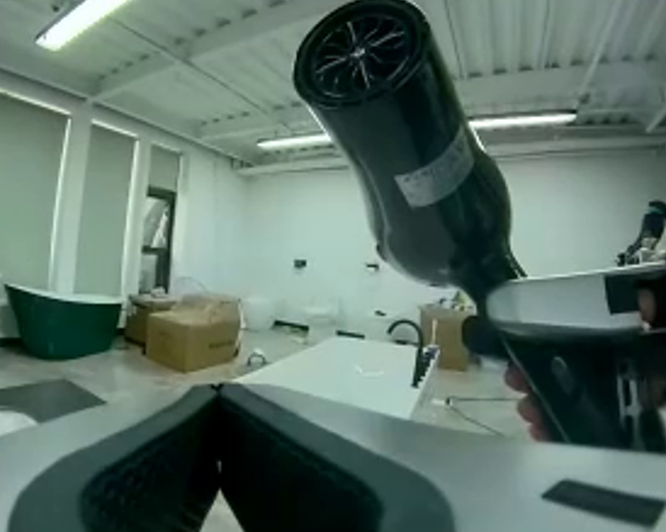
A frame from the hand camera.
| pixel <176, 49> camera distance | 2.5 meters. |
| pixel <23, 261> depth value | 2.7 meters. |
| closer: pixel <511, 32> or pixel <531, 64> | Pixel <511, 32>. |
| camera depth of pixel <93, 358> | 2.9 meters. |
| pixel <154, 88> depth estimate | 3.3 meters. |
